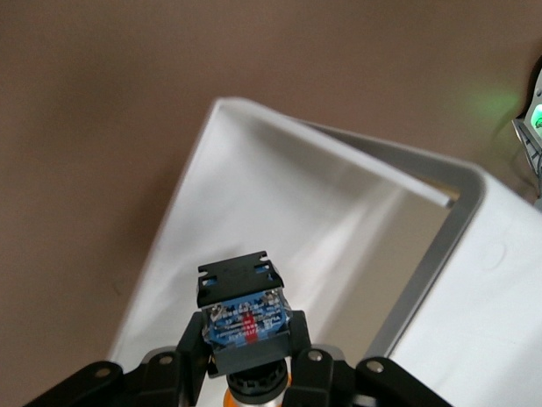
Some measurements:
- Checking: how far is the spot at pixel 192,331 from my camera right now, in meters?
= 0.139
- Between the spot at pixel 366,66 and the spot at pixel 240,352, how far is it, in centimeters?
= 38.3
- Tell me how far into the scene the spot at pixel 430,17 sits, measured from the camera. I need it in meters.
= 0.423
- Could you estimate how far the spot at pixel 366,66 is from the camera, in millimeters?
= 415
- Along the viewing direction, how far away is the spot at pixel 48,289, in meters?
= 0.369
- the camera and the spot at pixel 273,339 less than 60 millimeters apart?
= no
